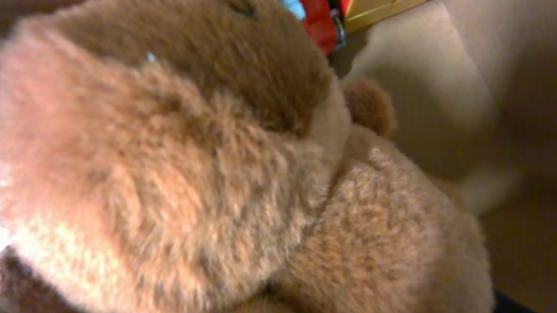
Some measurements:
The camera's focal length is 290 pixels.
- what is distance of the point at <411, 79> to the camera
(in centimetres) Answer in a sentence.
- The depth is 16.7 centimeters.
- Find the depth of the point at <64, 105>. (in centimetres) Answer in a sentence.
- The point at <64, 105> sits about 5.0 centimeters away.
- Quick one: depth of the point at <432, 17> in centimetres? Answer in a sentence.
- Its depth is about 16.2 centimeters.
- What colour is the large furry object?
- Light and darker brown
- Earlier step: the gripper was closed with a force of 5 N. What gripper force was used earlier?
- 5 N
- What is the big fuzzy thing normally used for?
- It is a soft toy for cuddling and playing with.
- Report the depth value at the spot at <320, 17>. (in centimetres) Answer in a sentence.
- The camera is 12.8 centimeters from the spot at <320, 17>.
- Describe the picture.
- A blurry close-up shows a brown plush toy against a tan surface, with part of a red and yellow item at the top edge.
